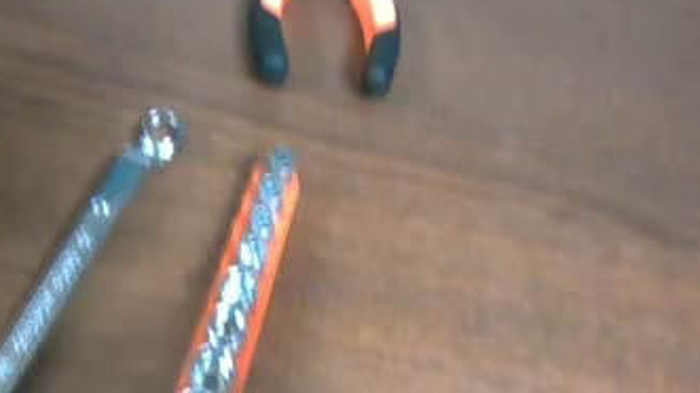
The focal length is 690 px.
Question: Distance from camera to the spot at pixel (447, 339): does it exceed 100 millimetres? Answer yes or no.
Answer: yes

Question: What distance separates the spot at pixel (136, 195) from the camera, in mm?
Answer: 230 millimetres

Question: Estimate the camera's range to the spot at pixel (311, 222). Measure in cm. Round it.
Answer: 24 centimetres

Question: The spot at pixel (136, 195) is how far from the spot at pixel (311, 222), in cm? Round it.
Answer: 6 centimetres

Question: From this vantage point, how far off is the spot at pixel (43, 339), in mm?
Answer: 194 millimetres

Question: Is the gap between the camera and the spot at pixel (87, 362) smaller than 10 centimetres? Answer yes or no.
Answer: no

